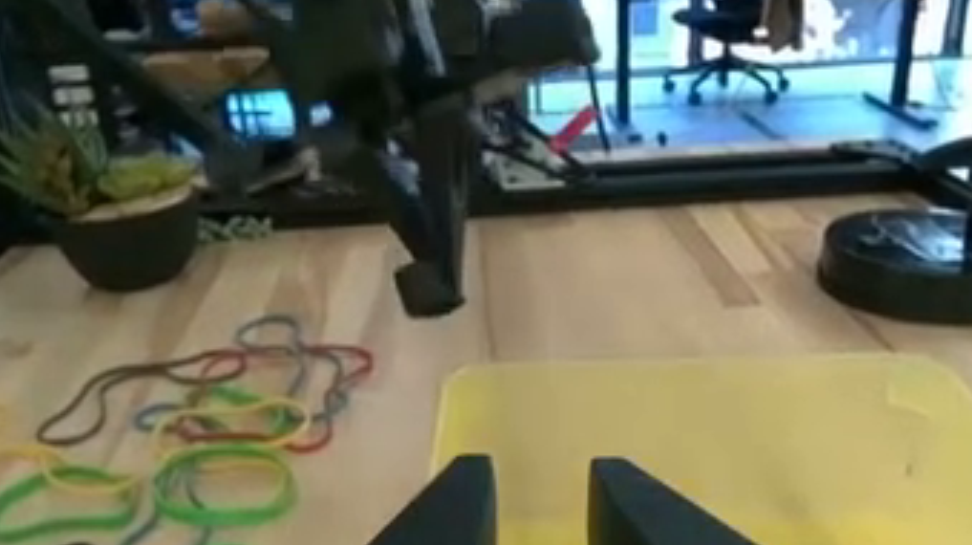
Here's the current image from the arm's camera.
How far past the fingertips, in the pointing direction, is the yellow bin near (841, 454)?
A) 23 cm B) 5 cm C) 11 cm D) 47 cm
A)
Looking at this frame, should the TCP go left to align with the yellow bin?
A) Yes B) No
B)
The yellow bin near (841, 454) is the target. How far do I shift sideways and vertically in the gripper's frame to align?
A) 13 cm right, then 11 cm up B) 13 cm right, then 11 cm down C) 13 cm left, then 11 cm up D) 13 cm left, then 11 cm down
B)
